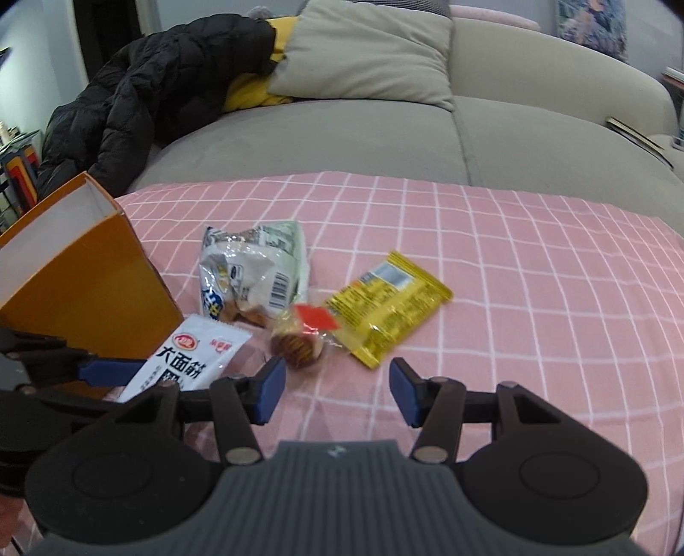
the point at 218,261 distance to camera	22.5 cm
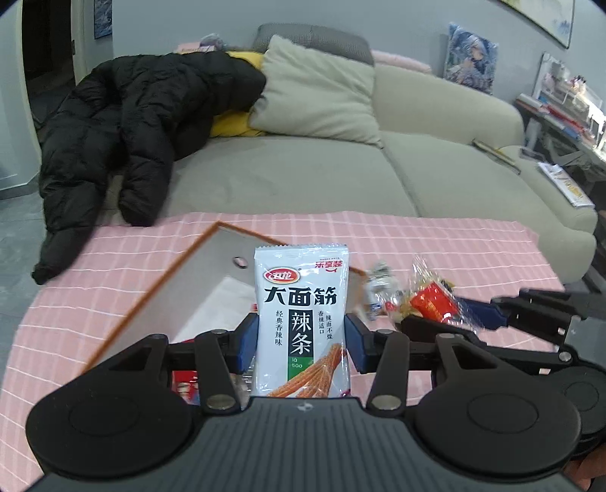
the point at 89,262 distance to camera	43.8 cm
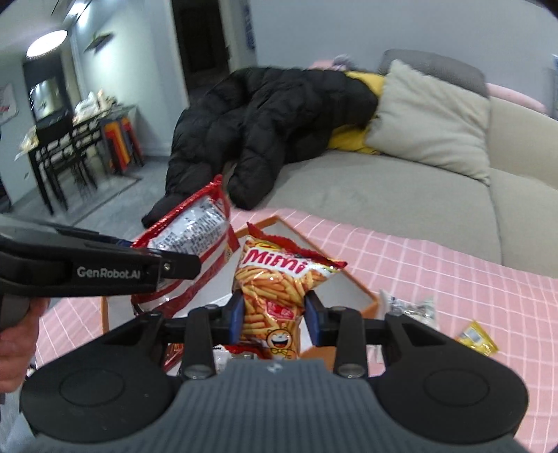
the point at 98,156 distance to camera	301.1 cm
